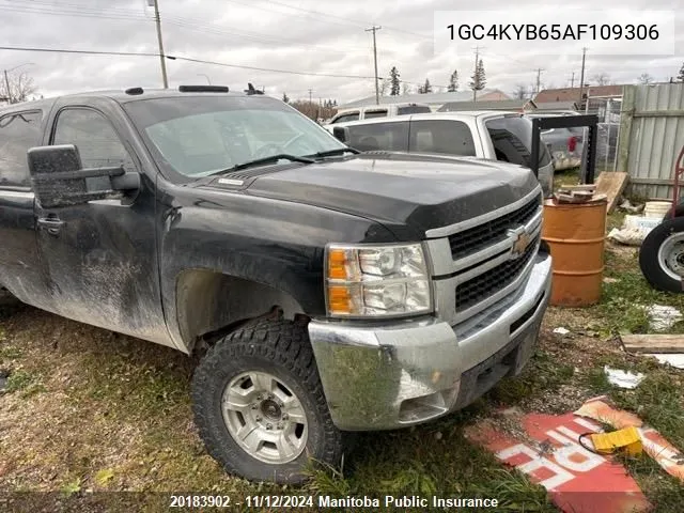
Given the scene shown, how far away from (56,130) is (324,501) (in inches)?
109

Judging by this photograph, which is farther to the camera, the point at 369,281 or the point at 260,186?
the point at 260,186

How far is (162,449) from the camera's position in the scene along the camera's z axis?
3070 mm

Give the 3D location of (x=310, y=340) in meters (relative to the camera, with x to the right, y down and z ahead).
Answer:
(-0.13, 0.35, 2.28)

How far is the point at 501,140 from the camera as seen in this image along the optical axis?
237 inches

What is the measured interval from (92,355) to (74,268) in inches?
46.2

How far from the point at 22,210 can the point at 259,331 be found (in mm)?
2094

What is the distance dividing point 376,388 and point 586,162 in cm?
530

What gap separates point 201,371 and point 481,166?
188 cm

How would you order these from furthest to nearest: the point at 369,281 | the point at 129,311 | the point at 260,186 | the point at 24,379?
the point at 24,379 > the point at 129,311 > the point at 260,186 > the point at 369,281

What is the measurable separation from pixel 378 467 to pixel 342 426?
21.6 inches

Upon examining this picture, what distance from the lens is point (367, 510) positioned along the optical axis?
2.50 metres

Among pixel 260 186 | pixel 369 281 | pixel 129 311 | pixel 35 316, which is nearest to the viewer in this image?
pixel 369 281

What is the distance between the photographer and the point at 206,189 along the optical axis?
2.65m

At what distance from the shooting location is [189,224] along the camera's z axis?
260cm

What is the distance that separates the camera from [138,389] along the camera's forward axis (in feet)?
12.1

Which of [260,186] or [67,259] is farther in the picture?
[67,259]

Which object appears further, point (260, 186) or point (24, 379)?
point (24, 379)

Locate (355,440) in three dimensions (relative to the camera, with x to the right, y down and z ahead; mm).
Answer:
(63, 868, 2582)

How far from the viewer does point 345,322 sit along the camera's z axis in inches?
87.4

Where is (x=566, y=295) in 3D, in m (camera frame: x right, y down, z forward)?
(2.01, 0.35, 4.89)

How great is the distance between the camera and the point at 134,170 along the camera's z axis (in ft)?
9.65

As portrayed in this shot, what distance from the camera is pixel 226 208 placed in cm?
251
